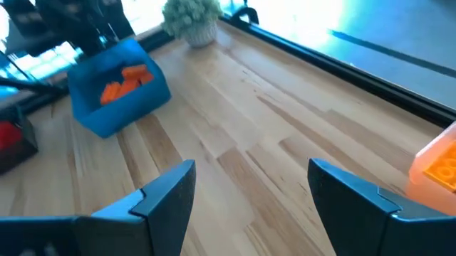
Input: How far does the hand need to go straight ahead to be even with the blue tray seen at (105, 118) (inches)?
Output: around 12.9 inches
Input: Looking down from my wrist, is the blue tray seen at (105, 118) off to my left? (yes/no)
Output: yes
